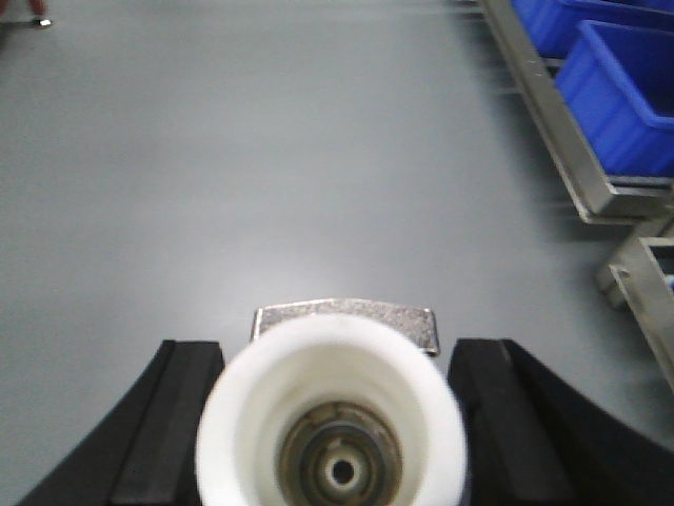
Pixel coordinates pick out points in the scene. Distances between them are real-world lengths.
**How far is it from the point at (181, 298) over to the point at (488, 175)? A rough figure will do.**
~3 ft.

**Work out how far the point at (488, 175) is from the camera's viewpoint. A rough figure will do.**
~6 ft.

**Please report how much more distance separates the camera from the point at (181, 298) than from the point at (440, 444). A rough figure will do.**
~4 ft.

**What is the true 3D distance from the point at (440, 444) to the point at (509, 166)? A rough figure will do.**
~6 ft.

**distance from the point at (421, 40) to the point at (179, 216)? A rough figure will do.**
~4 ft.

**Which of these is closer to the viewer: the point at (421, 40) or the point at (509, 166)?**
The point at (509, 166).

**Report the depth value at the point at (656, 345). A rough figure will do.**
~3 ft.

**What depth would a depth sensor at the camera report for the point at (179, 216)? A rough figure will do.**
~5 ft.

